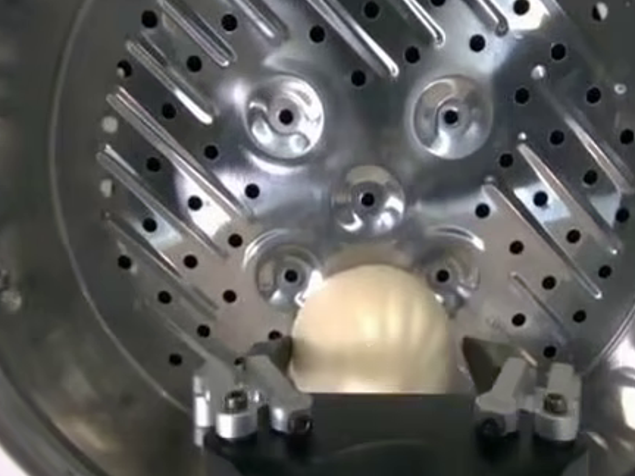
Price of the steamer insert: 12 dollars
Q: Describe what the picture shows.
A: A gripper holds a pale, rounded object above a shiny metal surface with many small holes and raised ridges.
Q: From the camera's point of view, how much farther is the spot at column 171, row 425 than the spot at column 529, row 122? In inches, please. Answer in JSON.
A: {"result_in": 1.5}
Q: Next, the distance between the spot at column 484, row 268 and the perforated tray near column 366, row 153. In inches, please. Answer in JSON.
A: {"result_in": 3.0}
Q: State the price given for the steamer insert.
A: The steamer insert is priced at 12 dollars.
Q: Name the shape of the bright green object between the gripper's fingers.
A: It's rounded, but cream-coloured, not green.
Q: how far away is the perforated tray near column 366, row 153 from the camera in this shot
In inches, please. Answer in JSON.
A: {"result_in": 8.4}
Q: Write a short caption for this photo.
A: Gripper over perforated metal pan
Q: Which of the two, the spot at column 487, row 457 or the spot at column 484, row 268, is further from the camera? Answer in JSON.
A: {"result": "spot at column 484, row 268"}
